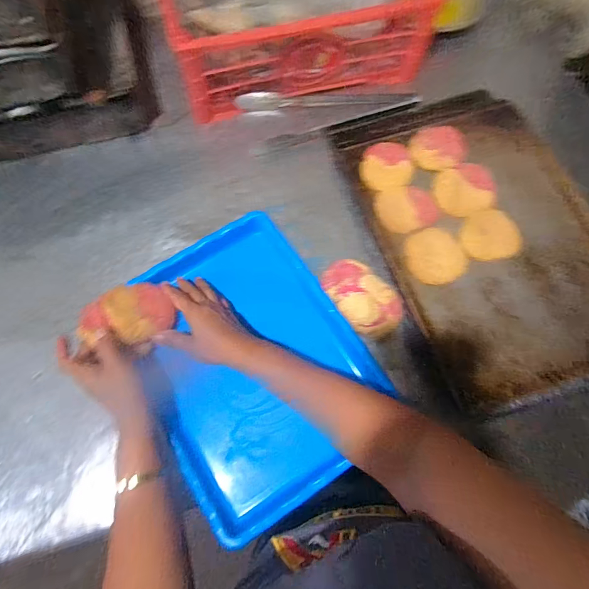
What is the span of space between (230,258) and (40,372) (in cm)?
32.0

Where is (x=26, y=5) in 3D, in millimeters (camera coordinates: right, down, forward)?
(-308, -331, 403)

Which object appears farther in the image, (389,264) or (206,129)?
(206,129)

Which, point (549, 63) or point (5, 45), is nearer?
point (5, 45)

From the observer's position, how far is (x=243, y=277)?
52.8 cm

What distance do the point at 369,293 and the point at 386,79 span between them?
0.478 m

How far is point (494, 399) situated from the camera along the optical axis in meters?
0.473

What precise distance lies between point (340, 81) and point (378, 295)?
0.447m

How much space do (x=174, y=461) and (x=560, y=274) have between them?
1.975 feet

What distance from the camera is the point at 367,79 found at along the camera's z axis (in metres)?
0.695

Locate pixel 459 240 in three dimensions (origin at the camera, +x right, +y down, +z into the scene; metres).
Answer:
(0.249, -0.081, 0.540)

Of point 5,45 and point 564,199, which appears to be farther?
point 564,199

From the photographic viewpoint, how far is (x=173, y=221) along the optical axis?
0.586m

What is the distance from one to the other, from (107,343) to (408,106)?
643 mm

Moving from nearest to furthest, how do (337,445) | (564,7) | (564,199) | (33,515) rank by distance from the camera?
(337,445) < (33,515) < (564,199) < (564,7)

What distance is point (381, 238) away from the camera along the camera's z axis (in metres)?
0.554

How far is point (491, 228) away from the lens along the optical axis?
0.547 metres

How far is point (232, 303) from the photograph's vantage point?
516 mm

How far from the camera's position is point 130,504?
35.9cm

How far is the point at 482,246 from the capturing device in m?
0.537

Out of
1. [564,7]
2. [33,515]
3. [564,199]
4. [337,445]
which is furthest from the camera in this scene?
[564,7]

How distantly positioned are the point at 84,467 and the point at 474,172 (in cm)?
71.5

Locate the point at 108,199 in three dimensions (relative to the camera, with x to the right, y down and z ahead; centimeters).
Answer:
(-31.3, -15.9, 58.6)
